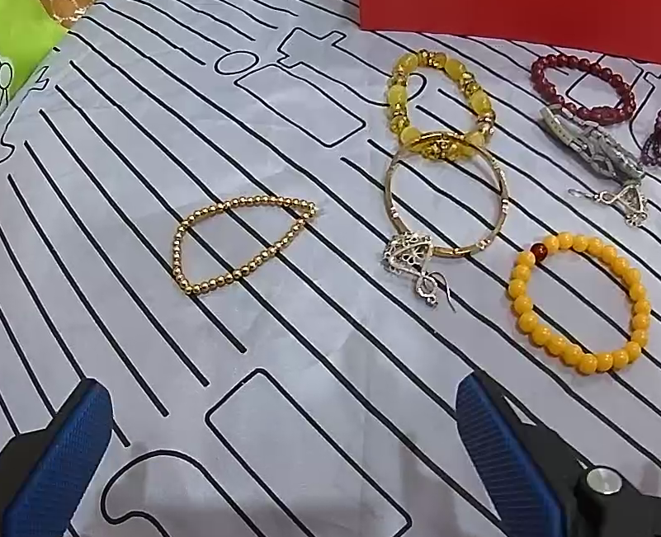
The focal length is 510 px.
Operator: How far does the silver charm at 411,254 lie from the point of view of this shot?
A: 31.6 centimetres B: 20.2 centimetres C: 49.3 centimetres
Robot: B
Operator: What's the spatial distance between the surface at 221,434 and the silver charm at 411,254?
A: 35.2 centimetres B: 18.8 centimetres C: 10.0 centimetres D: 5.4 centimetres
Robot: C
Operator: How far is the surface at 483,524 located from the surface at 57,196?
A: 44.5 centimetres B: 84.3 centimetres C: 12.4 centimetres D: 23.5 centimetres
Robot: D
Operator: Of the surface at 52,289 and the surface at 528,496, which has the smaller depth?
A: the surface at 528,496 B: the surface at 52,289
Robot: A
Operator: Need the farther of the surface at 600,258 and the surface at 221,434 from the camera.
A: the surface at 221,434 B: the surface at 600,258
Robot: B
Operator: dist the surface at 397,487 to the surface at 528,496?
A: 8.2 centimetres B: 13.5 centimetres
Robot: A
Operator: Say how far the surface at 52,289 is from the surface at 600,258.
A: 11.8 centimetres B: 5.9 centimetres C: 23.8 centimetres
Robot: C
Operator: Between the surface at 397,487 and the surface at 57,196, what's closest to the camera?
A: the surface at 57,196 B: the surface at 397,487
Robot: B
